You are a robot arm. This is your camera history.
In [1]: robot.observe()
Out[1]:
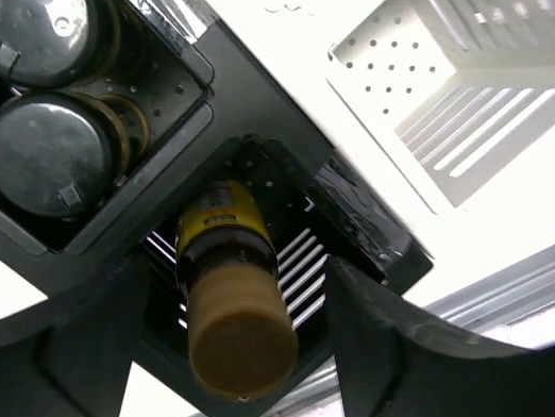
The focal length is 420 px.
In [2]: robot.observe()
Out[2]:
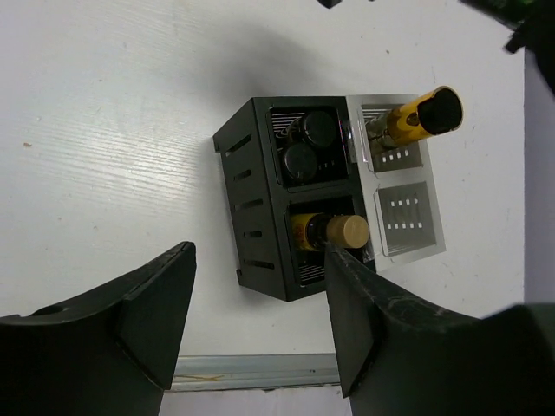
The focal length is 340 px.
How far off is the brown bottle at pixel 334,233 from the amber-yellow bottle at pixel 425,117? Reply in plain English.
The amber-yellow bottle at pixel 425,117 and the brown bottle at pixel 334,233 sit about 0.142 m from each other.
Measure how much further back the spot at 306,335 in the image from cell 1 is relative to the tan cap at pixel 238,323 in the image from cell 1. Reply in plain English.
The front-to-back separation from the tan cap at pixel 238,323 in the image from cell 1 back to the spot at 306,335 in the image from cell 1 is 0.067 m.
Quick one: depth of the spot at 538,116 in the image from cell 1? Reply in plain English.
In camera coordinates, the spot at 538,116 in the image from cell 1 has a depth of 0.163 m.
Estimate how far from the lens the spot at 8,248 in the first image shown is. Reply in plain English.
In camera coordinates, the spot at 8,248 in the first image shown has a depth of 0.133 m.
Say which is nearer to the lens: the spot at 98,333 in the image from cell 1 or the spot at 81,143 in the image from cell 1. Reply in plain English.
Of the spot at 81,143 in the image from cell 1 and the spot at 98,333 in the image from cell 1, the one nearer the lens is the spot at 98,333 in the image from cell 1.
